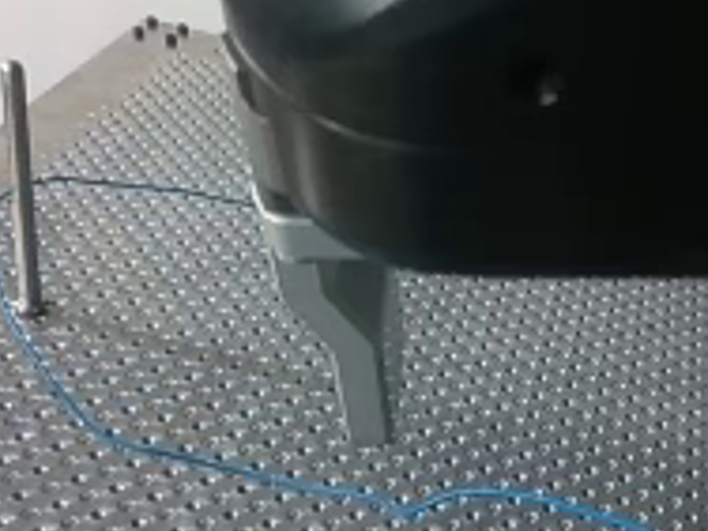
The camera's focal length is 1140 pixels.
**Question:** Please tell me the depth of point (257, 321) as seen from the camera.
**Answer:** 74.2 cm

**Question:** Please tell me the depth of the thin upright post at (24, 182) as seen from the camera.
**Answer:** 68.3 cm

**Question:** Please tell me the depth of point (664, 408) as seen from the camera.
**Answer:** 70.4 cm

**Question:** Please tell me the depth of point (212, 73) as seen from the camera.
**Answer:** 105.9 cm

**Question:** Please tell me the depth of point (201, 13) as seen from the camera.
**Answer:** 163.1 cm

**Question:** Please tell me the depth of point (35, 498) as seen from the camera.
**Answer:** 59.0 cm

**Question:** How far from the camera would you say point (450, 514) is?
**Answer:** 60.5 cm

